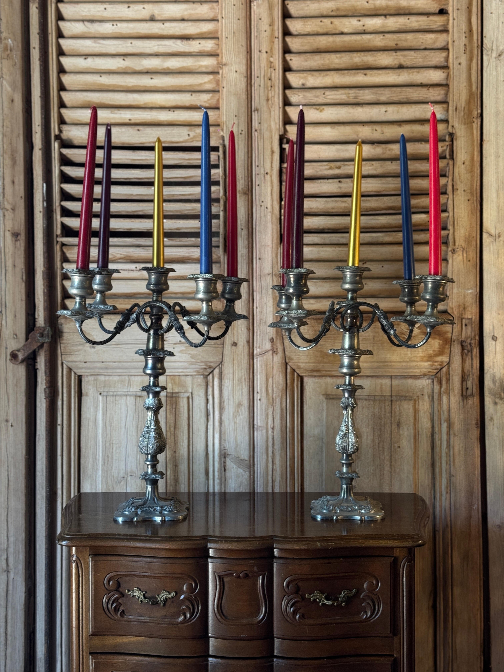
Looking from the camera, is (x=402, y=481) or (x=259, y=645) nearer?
(x=259, y=645)

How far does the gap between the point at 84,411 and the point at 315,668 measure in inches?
34.1

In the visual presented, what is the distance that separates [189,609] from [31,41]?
146 cm

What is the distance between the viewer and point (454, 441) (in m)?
1.58

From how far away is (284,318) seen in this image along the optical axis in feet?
5.03

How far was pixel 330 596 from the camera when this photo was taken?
1.16m

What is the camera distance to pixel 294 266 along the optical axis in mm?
1236

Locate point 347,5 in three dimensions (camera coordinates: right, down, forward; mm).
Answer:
(252, -870, 1581)

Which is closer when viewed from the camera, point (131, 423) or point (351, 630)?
point (351, 630)

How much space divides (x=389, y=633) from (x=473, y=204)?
1062 mm

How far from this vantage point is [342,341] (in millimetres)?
1356

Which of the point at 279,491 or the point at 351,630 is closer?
the point at 351,630

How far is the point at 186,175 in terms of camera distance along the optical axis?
1.60 m

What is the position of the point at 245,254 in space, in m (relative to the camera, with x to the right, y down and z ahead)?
(-0.02, -0.22, 1.61)

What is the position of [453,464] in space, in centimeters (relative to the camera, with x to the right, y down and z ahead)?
(53, 34, 158)

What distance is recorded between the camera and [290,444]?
160 centimetres

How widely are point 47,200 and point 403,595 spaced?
4.26 ft

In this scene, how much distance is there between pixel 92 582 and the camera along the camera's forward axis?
1170 mm

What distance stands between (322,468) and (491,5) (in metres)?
1.29

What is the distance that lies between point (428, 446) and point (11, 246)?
123 cm

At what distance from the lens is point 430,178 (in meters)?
1.23
